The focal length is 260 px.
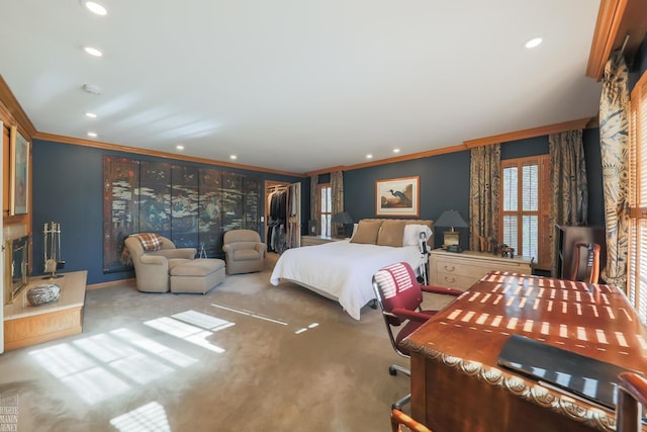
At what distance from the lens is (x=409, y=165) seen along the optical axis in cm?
532

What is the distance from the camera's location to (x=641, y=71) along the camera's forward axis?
6.09ft

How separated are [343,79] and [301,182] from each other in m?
5.21

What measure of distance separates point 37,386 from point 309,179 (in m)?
6.32

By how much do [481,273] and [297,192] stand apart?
482cm

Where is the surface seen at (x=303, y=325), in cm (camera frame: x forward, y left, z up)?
(296, 23, -126)

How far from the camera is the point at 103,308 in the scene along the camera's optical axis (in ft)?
11.4

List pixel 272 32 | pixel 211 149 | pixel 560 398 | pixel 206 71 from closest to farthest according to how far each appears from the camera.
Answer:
pixel 560 398
pixel 272 32
pixel 206 71
pixel 211 149

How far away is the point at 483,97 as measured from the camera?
8.82 feet

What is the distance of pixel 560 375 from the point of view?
2.53 ft

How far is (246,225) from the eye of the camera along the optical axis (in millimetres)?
6363

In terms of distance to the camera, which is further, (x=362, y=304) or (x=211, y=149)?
(x=211, y=149)

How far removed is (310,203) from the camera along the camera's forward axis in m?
7.41

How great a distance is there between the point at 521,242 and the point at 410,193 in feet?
6.62

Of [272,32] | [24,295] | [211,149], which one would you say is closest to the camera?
[272,32]

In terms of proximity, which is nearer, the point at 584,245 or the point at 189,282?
the point at 584,245

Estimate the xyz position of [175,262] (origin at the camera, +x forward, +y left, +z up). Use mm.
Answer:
(4301, 2490, -782)

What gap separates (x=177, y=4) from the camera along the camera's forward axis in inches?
58.9

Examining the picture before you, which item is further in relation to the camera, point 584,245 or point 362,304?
point 362,304

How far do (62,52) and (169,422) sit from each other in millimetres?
2743

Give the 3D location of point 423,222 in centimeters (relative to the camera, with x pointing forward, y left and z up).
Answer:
(487, -189, -12)

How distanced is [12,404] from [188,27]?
2.80 metres

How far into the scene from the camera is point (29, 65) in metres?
2.10
